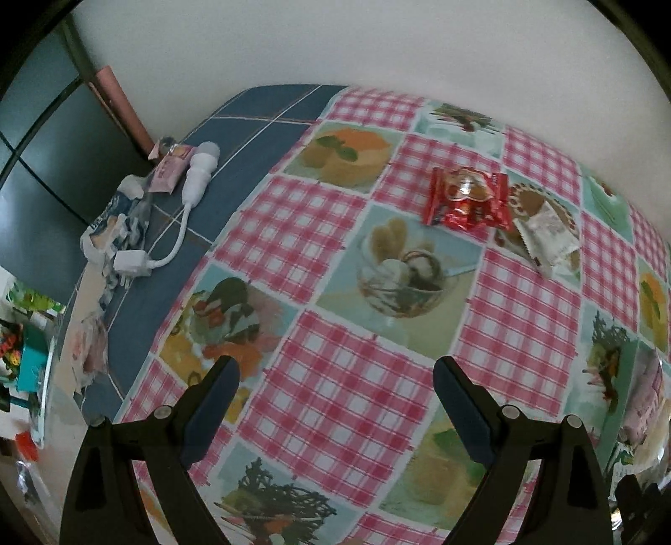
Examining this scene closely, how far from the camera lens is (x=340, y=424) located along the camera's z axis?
170 millimetres

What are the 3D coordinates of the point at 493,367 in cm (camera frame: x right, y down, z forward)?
(12.3, 6.2, 16.6)

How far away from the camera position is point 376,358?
0.186 m

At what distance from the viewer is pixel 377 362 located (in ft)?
0.605

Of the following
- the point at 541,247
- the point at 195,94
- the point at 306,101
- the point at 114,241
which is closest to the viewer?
the point at 541,247

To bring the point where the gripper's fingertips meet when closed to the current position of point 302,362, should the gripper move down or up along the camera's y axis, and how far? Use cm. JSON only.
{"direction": "down", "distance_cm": 2.3}

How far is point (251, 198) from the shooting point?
0.896 feet

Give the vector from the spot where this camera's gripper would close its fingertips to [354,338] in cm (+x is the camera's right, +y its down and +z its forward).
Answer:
(1.5, 0.4, 6.4)

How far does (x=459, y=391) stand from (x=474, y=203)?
176 millimetres

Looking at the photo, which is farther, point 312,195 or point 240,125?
point 240,125

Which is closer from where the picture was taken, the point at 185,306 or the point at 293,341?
the point at 293,341

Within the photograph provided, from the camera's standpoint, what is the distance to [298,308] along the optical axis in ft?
0.695

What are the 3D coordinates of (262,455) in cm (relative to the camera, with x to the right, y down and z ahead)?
(-5.6, 13.2, 16.7)

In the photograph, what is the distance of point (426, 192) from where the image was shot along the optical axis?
0.238 meters

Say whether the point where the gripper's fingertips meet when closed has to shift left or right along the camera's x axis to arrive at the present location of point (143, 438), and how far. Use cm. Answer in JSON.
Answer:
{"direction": "left", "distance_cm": 5.8}

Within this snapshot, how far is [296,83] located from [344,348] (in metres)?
0.524

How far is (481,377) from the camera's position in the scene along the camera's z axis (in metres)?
0.165

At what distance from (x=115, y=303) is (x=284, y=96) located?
454 mm

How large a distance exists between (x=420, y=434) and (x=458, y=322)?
0.091m

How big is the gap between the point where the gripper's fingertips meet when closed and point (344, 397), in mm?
66

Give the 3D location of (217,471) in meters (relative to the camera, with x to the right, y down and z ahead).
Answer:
(-0.100, 0.157, 0.162)

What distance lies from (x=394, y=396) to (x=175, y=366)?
0.200 metres

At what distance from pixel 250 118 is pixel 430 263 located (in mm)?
392

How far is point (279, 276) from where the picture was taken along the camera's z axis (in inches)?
8.92

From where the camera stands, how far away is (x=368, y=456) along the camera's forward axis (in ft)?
0.516

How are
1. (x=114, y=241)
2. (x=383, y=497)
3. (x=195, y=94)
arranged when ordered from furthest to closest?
(x=195, y=94) → (x=114, y=241) → (x=383, y=497)

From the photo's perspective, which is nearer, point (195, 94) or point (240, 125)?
point (240, 125)
